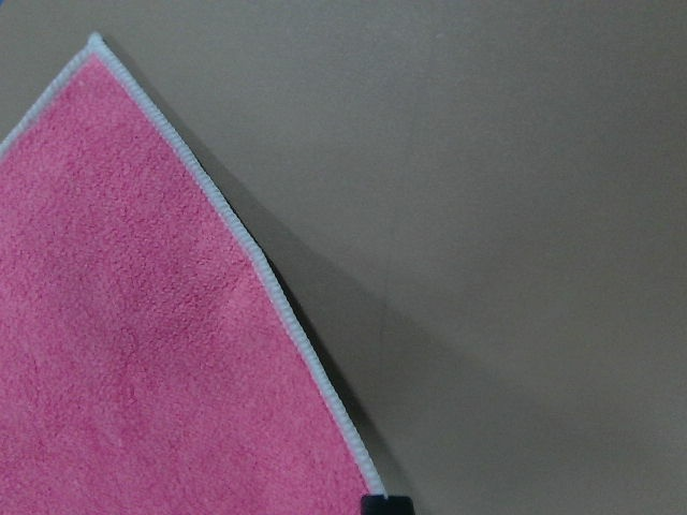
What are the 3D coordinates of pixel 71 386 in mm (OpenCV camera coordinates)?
(-126, 61, 229)

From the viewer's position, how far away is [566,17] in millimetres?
177

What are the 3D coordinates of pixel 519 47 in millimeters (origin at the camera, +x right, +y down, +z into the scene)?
(64, -76, 181)

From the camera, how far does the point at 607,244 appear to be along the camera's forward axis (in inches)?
7.03

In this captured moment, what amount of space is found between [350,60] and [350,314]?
10.2 cm

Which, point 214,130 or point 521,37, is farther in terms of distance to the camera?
point 214,130

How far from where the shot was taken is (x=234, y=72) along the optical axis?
0.209 m

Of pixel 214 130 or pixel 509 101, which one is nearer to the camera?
pixel 509 101

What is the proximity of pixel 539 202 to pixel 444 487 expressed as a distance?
0.118 m

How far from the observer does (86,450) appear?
0.744 feet

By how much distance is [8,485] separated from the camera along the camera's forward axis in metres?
0.240

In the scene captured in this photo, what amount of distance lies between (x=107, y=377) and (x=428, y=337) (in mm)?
144

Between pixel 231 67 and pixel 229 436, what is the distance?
0.155m

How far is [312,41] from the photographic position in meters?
0.200

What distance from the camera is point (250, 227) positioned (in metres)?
0.212

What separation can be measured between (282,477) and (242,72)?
0.167 meters

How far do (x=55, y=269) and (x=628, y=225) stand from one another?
24.2 cm

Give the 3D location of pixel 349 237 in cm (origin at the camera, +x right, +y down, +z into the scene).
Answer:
(0.2, -0.7, 20.2)

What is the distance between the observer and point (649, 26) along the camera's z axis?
170mm

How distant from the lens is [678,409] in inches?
6.93

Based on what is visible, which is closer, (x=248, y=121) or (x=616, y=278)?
(x=616, y=278)
